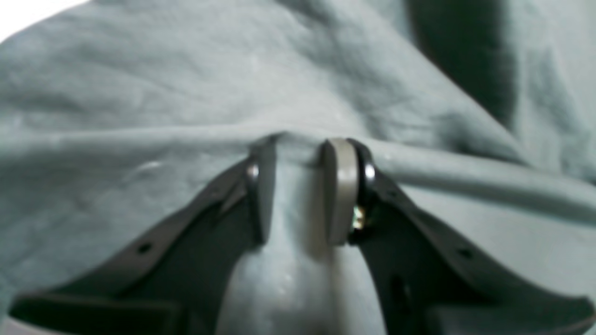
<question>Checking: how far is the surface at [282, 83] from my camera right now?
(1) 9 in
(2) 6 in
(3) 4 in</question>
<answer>2</answer>
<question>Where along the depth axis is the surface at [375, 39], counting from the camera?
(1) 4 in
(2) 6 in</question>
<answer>2</answer>
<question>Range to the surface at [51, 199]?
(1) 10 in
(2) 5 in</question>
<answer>2</answer>
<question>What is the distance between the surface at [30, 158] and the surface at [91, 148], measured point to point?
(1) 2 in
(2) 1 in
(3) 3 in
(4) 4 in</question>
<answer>2</answer>
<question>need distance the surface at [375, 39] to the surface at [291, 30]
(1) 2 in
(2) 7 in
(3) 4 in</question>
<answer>1</answer>
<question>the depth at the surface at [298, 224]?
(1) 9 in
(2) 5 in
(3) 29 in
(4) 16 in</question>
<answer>2</answer>
